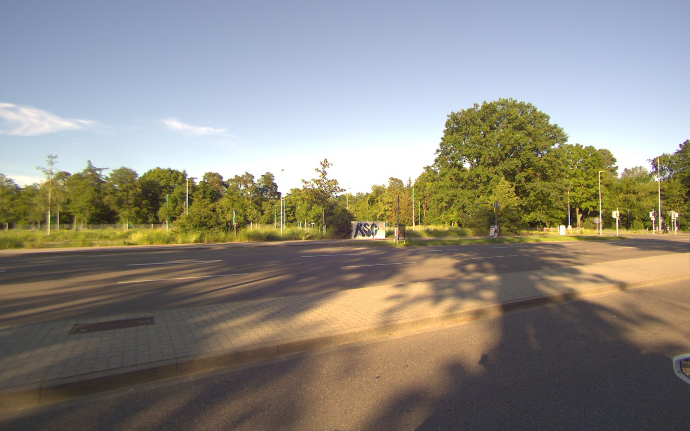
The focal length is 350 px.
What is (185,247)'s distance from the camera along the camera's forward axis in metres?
17.3

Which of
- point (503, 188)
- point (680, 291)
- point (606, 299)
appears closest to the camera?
point (606, 299)

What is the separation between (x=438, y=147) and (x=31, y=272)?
55.4m

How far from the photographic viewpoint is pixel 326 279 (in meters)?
8.59

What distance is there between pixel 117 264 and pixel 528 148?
50.9m

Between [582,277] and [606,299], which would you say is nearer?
[606,299]

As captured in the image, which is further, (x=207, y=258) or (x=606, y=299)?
(x=207, y=258)

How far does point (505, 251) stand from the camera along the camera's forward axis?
51.2ft

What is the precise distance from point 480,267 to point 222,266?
7.85 m

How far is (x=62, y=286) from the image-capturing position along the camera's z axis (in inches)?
293

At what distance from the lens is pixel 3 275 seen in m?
8.69

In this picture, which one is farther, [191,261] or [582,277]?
[191,261]

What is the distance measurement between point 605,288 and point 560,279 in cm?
82

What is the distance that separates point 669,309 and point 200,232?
23038 millimetres

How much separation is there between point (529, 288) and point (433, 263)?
4627mm

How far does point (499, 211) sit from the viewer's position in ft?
131

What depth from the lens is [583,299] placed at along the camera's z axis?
6477mm

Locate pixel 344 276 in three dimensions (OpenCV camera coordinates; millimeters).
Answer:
(-81, 1419, 8907)

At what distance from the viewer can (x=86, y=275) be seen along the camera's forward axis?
28.7ft

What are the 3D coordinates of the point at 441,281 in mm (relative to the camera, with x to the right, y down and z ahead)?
(1985, 1302, 7514)

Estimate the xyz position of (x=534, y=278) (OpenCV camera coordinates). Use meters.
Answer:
(4.22, 1.30, 7.99)

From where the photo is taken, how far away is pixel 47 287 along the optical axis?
7257mm

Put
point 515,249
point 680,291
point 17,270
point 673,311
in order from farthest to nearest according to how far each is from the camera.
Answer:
point 515,249
point 17,270
point 680,291
point 673,311
